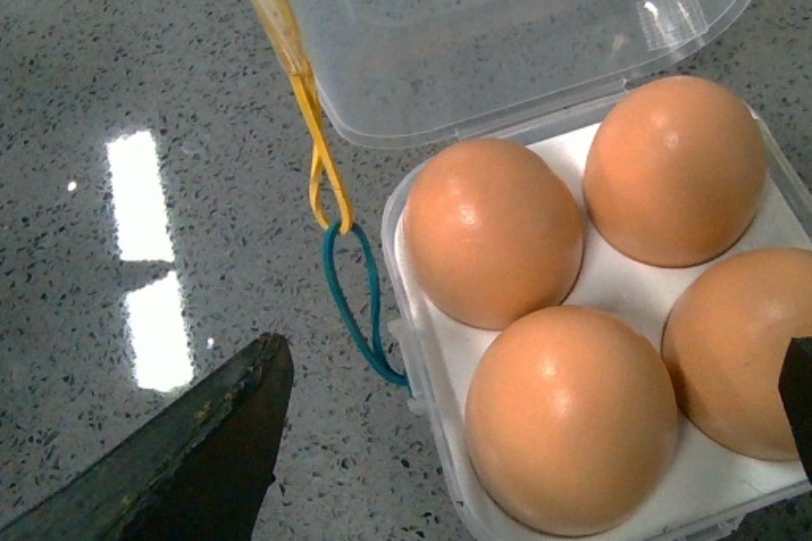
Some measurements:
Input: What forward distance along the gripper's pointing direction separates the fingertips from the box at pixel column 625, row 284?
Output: 1.7 inches
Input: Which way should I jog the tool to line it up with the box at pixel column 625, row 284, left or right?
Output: right
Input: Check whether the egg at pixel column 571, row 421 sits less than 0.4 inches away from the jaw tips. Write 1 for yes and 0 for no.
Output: 0
